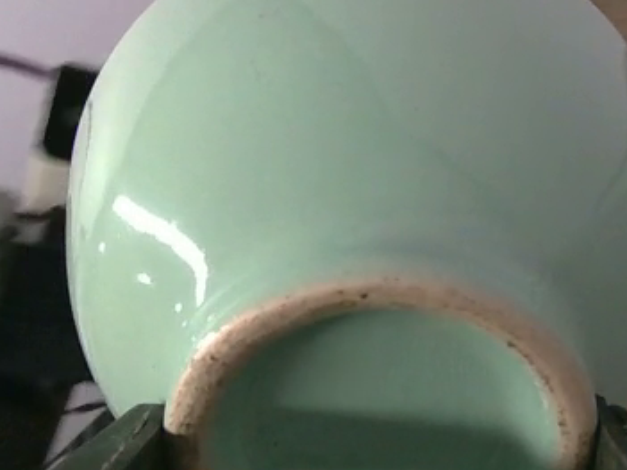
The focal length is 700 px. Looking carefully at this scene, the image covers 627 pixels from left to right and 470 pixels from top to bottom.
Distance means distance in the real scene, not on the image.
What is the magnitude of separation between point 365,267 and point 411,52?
0.104 ft

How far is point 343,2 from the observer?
9.7 centimetres

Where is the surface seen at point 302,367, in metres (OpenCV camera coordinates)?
(-0.001, 0.016, 0.086)

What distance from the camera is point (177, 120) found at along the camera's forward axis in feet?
0.310

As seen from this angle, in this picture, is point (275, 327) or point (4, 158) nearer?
point (275, 327)

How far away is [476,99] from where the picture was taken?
0.088 meters

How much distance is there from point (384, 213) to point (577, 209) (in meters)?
0.028

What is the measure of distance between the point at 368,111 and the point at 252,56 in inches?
0.76

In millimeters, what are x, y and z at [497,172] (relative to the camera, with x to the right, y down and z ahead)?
(23, -8, 86)

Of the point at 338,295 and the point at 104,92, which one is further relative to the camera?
the point at 104,92

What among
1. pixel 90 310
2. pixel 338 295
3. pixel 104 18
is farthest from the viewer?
pixel 104 18

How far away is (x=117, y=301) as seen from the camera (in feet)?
0.316

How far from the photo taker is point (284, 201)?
0.085 meters

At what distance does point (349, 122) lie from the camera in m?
0.087

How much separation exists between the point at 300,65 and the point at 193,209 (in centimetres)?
2.4

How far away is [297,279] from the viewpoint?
78 mm

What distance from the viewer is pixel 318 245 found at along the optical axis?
81mm

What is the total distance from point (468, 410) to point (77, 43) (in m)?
0.704

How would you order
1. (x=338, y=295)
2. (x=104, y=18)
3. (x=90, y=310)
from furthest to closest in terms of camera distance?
(x=104, y=18) → (x=90, y=310) → (x=338, y=295)

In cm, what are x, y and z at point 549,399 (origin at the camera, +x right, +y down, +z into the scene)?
(2.8, 1.9, 8.1)

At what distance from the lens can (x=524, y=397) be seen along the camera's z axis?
8.4 centimetres

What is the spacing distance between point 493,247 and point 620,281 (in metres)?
0.025

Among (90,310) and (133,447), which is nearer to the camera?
(133,447)
